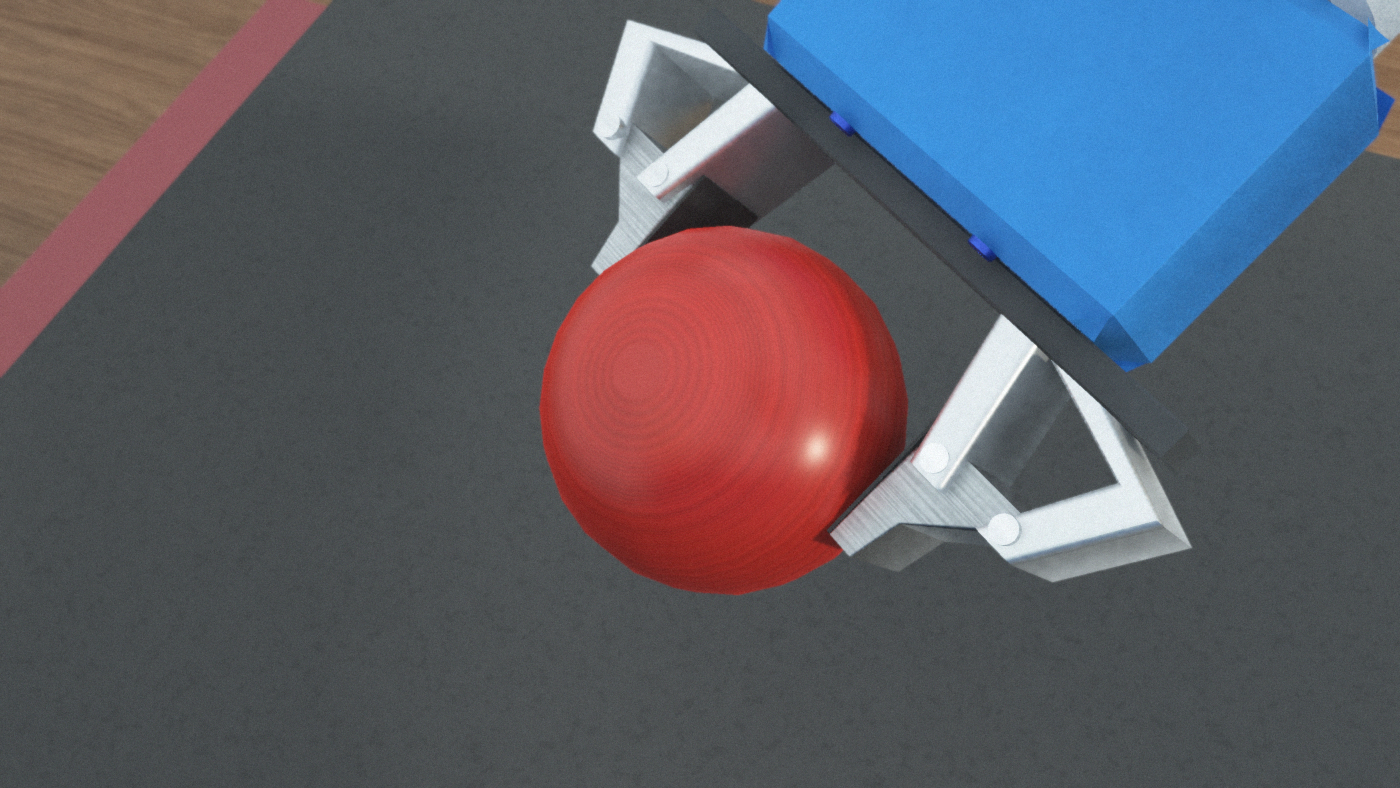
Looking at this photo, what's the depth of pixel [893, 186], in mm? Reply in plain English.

Seen from the camera, pixel [893, 186] lies at a depth of 227mm.

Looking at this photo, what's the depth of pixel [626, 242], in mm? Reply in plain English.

Seen from the camera, pixel [626, 242] lies at a depth of 244mm.

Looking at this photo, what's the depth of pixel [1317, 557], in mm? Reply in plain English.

Seen from the camera, pixel [1317, 557] lies at a depth of 332mm.

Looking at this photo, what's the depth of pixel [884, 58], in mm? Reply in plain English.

Seen from the camera, pixel [884, 58] lies at a depth of 223mm.

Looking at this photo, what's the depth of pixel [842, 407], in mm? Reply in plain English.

Seen from the camera, pixel [842, 407] lies at a depth of 209mm.

